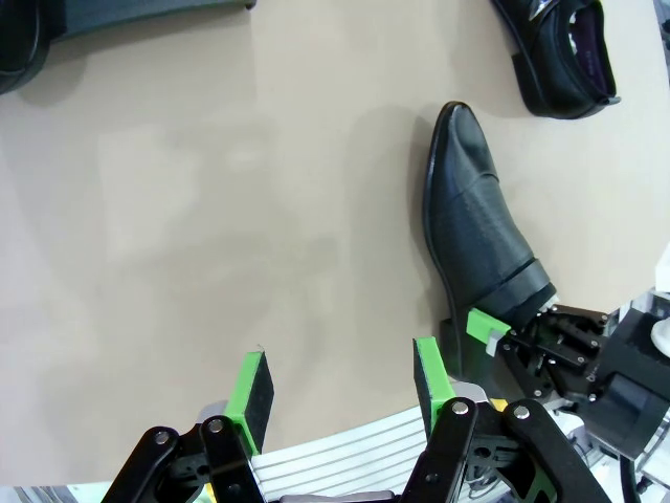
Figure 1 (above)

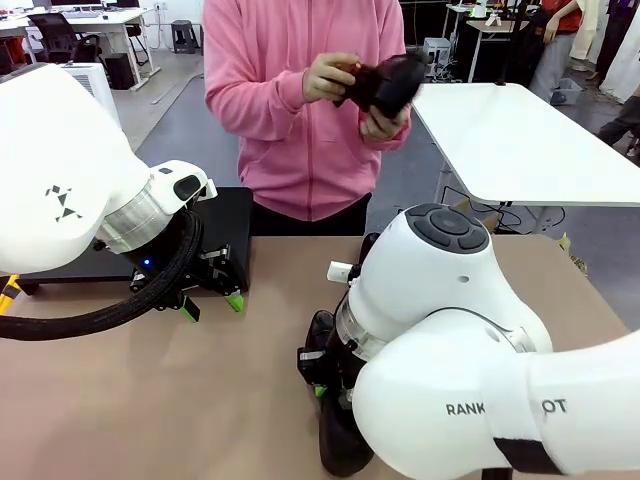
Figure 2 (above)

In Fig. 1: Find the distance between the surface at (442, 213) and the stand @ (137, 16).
about 26.3 cm
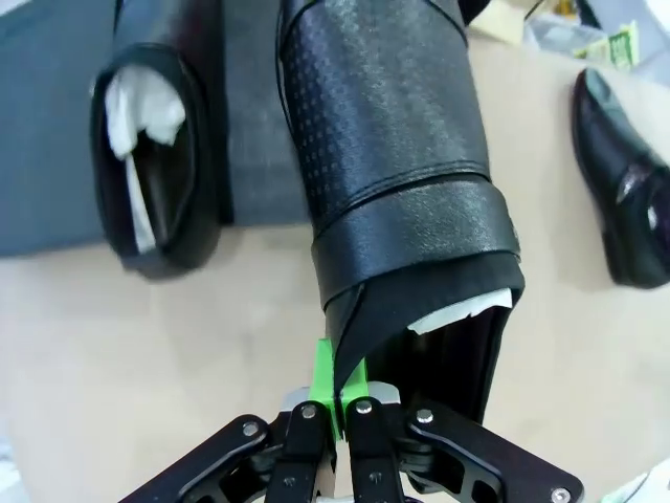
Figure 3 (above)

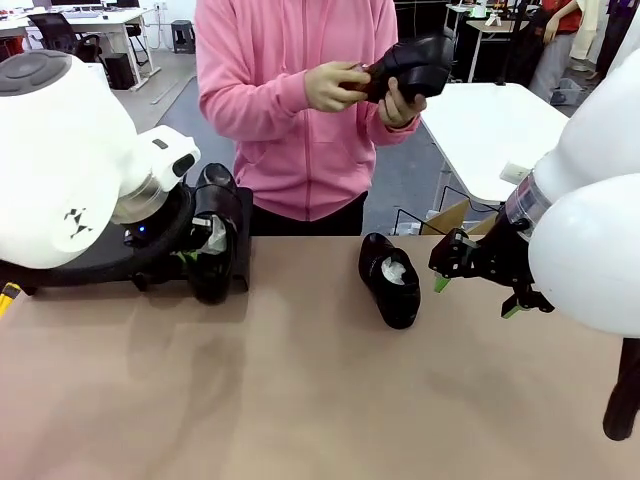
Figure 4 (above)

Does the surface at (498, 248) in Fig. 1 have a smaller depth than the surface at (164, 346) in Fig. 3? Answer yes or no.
yes
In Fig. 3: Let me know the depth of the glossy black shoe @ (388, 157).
about 10.5 cm
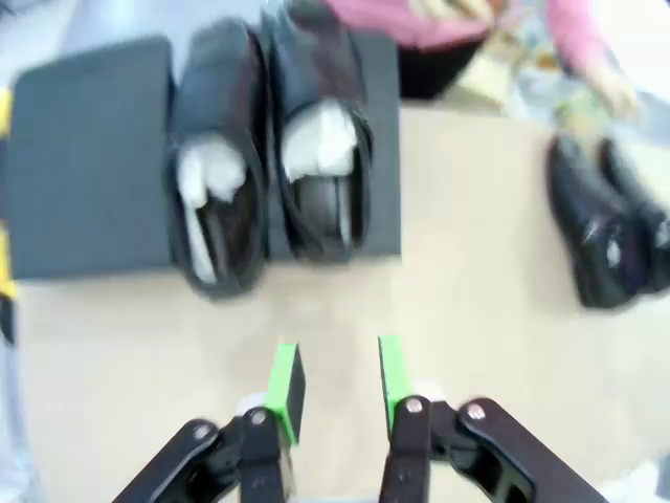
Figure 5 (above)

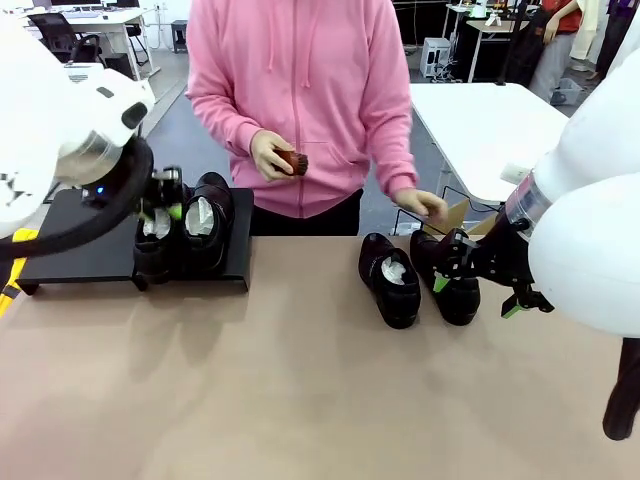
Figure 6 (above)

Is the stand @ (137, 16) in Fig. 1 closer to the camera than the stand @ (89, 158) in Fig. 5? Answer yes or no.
yes
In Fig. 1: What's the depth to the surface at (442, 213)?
about 29.4 cm
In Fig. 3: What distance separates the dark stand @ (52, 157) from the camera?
about 25.1 cm
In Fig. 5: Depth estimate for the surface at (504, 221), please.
about 45.6 cm
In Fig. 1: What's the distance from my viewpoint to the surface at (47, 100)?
about 21.5 cm
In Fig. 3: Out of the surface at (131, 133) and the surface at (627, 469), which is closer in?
the surface at (131, 133)
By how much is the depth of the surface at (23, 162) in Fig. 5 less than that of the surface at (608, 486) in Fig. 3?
5.8 cm
